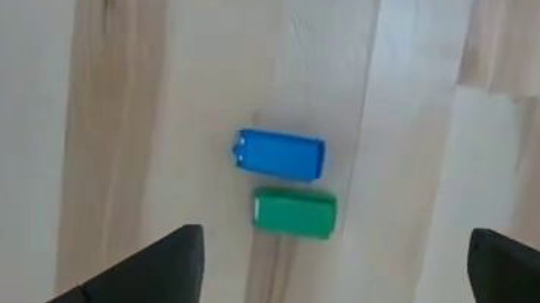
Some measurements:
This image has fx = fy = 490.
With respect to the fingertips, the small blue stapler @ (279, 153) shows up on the left side of the frame.
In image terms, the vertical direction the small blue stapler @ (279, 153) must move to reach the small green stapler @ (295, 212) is down.
